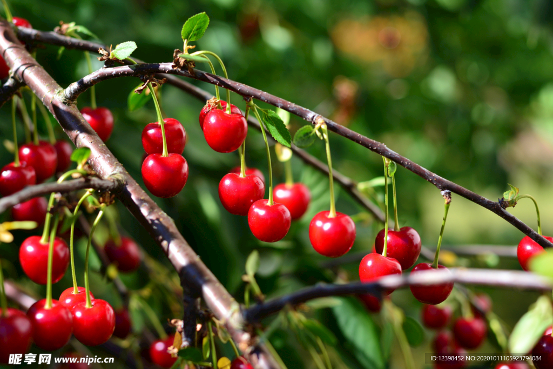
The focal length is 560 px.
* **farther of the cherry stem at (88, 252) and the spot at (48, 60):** the spot at (48, 60)
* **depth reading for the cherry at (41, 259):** 22.5 cm
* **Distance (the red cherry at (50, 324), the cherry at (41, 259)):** 3.0 cm
